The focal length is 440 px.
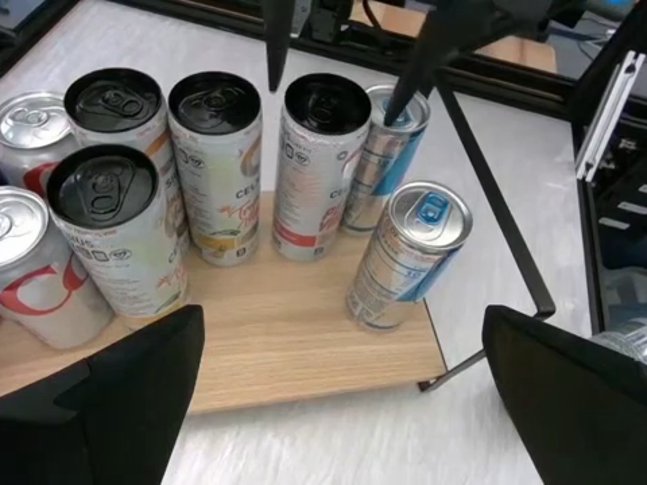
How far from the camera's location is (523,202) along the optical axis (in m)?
0.52

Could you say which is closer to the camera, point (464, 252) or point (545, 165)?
point (464, 252)

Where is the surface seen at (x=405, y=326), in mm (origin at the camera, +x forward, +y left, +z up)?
(367, -67, -70)

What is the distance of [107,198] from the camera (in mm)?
212

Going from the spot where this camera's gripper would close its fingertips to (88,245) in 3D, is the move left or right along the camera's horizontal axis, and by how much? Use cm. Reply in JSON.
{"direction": "left", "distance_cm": 12.3}

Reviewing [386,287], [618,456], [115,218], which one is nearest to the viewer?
[618,456]

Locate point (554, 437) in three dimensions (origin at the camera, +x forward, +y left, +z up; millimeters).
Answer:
(83, -43, -36)

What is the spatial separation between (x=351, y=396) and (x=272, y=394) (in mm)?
82

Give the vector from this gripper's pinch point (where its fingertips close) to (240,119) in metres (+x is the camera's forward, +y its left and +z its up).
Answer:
(0.145, 0.053, 0.093)

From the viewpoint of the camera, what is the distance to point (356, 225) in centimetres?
39.6

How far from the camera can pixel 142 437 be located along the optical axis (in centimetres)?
7.3

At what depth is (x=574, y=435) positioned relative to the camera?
7.7 centimetres

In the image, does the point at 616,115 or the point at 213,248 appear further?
the point at 616,115

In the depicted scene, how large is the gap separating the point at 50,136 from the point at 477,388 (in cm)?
38.8

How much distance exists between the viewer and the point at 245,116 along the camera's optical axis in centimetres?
25.7

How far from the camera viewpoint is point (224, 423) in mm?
343

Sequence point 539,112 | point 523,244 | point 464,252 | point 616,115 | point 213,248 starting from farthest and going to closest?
point 539,112 → point 616,115 → point 464,252 → point 213,248 → point 523,244

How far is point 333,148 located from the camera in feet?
0.88

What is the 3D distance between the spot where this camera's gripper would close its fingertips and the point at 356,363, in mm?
247

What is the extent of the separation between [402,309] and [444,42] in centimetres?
18.0

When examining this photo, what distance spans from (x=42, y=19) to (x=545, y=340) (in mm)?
685

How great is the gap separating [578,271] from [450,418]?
0.23m

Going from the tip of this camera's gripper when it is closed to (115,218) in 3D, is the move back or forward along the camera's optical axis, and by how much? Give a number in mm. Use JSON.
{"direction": "forward", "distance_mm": 98}

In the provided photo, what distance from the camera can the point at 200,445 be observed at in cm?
33.2

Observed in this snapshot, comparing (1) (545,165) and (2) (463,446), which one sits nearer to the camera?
(2) (463,446)

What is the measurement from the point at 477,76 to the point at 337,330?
1.461ft

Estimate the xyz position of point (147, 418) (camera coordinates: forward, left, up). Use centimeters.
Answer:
(7.5, 3.1, -3.1)
